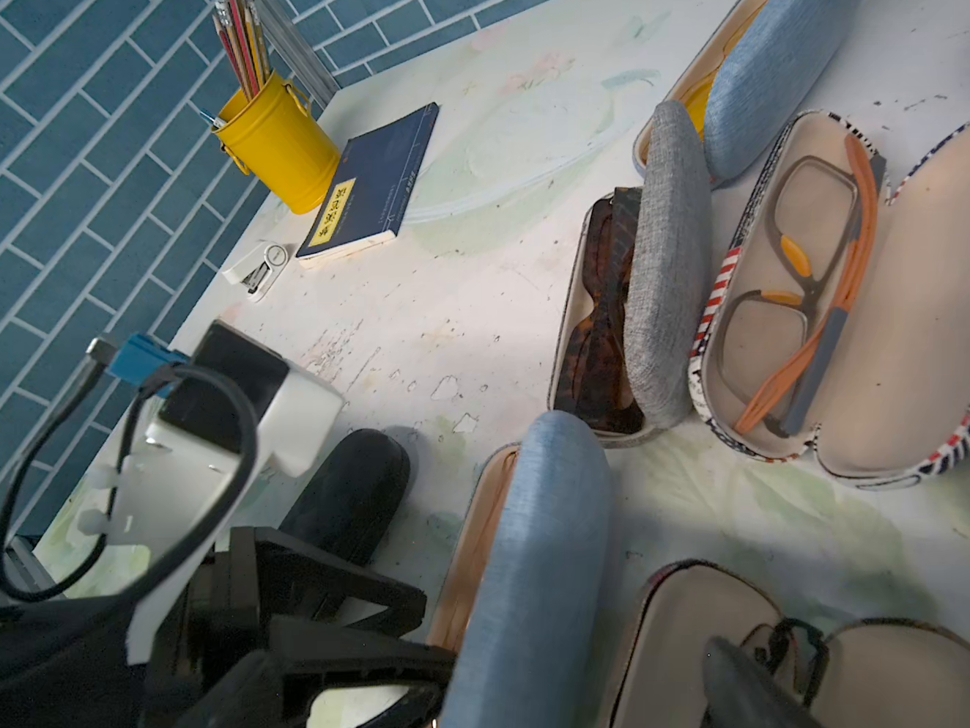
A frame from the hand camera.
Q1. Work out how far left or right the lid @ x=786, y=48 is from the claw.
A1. 146 millimetres to the right

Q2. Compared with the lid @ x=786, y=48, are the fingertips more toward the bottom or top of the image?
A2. bottom

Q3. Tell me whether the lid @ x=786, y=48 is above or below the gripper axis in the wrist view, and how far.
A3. 118 millimetres up

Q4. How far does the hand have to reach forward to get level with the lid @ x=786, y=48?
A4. 228 millimetres

